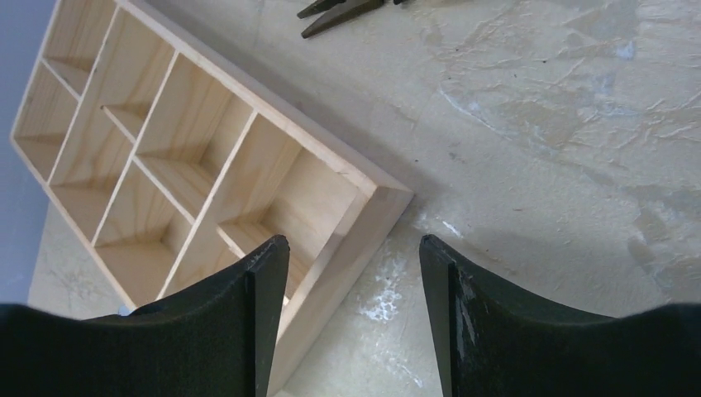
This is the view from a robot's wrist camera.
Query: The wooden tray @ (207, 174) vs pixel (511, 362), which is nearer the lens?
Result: pixel (511, 362)
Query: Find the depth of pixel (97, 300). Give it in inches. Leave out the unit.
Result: 12.6
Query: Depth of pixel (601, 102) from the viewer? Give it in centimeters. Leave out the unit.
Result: 15.9
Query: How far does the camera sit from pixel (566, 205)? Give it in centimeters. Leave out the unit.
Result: 16.4
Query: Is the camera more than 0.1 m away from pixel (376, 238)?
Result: yes
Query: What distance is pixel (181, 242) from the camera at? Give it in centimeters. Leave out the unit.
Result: 26.8
